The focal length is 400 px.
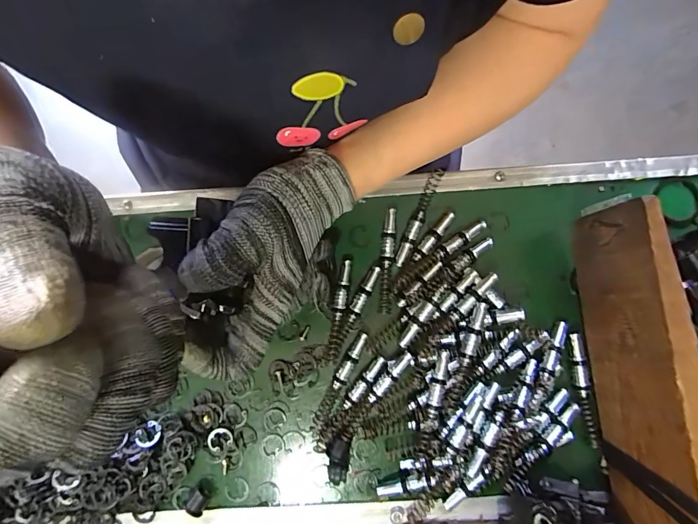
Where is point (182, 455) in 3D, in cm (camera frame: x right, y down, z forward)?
(-13.2, 15.3, 32.0)

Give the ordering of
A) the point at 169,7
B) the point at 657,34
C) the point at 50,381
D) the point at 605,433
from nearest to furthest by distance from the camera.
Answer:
the point at 50,381, the point at 169,7, the point at 605,433, the point at 657,34

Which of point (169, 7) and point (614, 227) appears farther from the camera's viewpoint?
point (614, 227)

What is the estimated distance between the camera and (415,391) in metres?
0.32

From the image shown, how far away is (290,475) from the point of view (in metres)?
0.33

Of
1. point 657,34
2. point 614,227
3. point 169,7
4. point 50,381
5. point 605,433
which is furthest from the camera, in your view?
point 657,34

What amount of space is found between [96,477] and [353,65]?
0.35 metres

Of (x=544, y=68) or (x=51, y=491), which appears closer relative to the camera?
(x=544, y=68)

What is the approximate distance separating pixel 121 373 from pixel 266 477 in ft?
0.82

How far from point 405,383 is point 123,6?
0.29 m

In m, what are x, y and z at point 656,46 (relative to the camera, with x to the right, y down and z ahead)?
(0.861, -0.603, 1.130)

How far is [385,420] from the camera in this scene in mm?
322

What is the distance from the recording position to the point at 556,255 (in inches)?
13.10

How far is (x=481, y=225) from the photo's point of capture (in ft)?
1.08

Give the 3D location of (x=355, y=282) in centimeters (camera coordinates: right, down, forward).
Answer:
(0.6, 1.7, 33.7)

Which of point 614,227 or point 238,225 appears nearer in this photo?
point 238,225

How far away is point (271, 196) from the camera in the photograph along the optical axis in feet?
0.69

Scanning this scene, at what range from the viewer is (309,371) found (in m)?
0.33

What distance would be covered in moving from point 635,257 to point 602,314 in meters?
0.06

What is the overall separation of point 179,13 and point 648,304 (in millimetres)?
288

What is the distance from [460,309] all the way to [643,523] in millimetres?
175

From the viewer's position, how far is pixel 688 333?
0.22 meters

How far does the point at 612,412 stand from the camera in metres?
0.28
